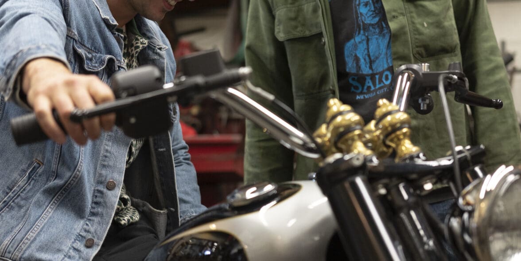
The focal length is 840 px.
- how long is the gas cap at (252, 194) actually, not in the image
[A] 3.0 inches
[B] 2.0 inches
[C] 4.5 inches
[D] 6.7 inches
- [A]
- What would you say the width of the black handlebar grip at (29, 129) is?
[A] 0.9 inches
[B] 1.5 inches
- [B]
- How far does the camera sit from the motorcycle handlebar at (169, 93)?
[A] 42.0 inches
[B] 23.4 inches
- [A]
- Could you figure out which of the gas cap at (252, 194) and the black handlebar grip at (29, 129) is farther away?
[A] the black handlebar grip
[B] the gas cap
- [B]
